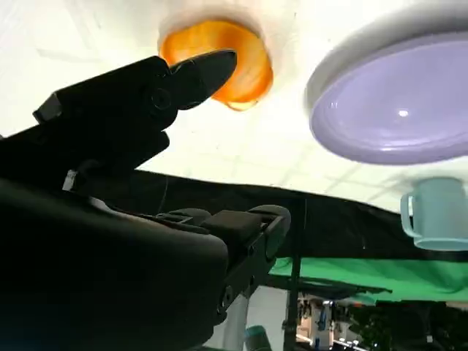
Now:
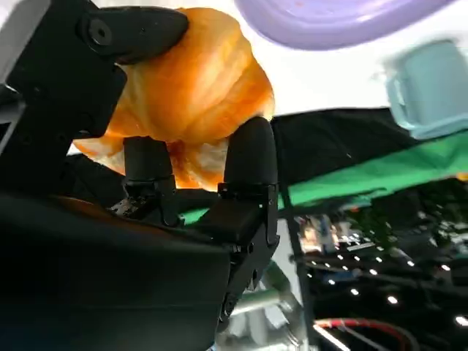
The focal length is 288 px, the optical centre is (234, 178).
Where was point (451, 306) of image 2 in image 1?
out of view
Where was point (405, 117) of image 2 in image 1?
[411, 226]
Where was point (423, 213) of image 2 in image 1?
[432, 337]
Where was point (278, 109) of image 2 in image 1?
[313, 189]
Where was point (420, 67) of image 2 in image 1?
[430, 192]
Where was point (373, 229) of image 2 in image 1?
[375, 340]
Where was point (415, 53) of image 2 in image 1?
[429, 181]
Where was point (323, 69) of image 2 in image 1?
[355, 171]
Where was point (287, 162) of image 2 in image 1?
[306, 235]
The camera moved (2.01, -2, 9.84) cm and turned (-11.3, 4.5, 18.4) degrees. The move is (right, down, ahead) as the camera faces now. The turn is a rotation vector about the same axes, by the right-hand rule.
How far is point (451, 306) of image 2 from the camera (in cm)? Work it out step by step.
In image 1: out of view, so can't triangulate
Depth by eye ≈ 416.2 cm
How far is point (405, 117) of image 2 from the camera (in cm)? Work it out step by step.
In image 1: (411, 226)
Lens distortion: small
Without the rotation = (411, 226) rotated by (11.3, -4.5, -18.4) degrees = (379, 116)
Disparity in x = 379 − 405 = -26 px
Pixels from centre = 379 − 234 = 145 px
Depth = (focal length × move right − pixels from centre × move ahead) ÷ disparity = (288 × 2.01 − 145 × 9.84) ÷ (-26) = (578.88 − 1426.8) ÷ (-26) = -847.92 ÷ (-26) = 32.6 cm
